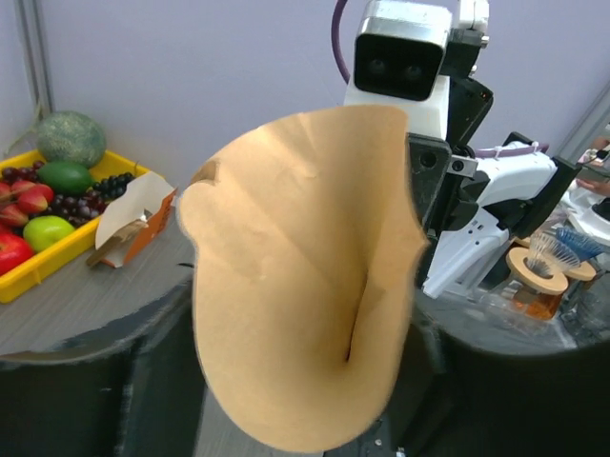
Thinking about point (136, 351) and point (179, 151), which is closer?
point (136, 351)

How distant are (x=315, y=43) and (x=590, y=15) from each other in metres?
0.420

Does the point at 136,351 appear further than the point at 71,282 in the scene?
No

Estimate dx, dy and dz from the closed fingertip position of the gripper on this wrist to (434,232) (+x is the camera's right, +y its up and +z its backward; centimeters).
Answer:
(7.6, 1.7, -6.3)

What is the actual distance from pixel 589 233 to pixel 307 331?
4.512 feet

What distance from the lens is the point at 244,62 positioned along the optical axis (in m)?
0.677

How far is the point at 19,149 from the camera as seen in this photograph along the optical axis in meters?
0.766

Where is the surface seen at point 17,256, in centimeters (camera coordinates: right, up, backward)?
(-43.0, -3.9, -55.1)

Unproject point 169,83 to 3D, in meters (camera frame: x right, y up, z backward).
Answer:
(-0.265, 0.286, -0.722)

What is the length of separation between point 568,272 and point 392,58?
77.1 centimetres

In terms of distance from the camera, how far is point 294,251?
0.370 feet

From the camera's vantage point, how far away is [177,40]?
2.213ft

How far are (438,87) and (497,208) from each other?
14.70 inches

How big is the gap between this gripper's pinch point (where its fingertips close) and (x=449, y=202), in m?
0.109

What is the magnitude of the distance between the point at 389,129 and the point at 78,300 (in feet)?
2.077

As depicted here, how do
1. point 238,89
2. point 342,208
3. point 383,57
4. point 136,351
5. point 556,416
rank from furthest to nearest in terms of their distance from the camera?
point 238,89, point 383,57, point 342,208, point 136,351, point 556,416

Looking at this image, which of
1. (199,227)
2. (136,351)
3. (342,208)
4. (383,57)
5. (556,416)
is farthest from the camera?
(383,57)

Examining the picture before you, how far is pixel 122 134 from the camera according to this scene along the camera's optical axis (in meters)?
0.803

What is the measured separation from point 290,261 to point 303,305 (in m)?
0.013

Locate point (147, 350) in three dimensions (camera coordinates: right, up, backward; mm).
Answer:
(-32, -25, -76)

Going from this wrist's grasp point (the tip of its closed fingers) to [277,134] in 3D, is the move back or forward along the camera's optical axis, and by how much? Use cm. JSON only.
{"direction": "back", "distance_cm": 3.7}

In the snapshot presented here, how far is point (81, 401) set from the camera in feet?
0.174

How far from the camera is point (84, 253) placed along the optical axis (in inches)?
25.85

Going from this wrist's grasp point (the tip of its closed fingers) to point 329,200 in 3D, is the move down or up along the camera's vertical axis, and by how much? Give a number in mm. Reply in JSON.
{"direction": "up", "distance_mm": 28}

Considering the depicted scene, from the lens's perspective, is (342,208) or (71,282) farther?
(71,282)

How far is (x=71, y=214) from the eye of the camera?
663mm

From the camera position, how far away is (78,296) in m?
0.593
